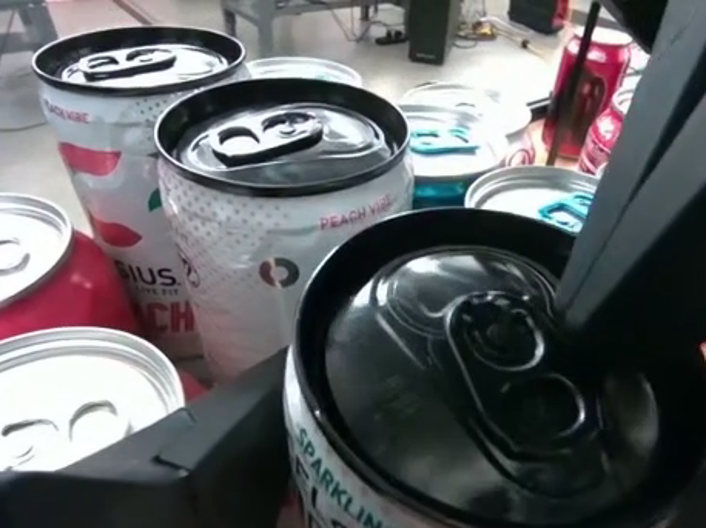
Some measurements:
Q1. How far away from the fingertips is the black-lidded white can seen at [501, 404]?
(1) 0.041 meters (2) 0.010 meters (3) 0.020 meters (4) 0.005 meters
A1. (1)

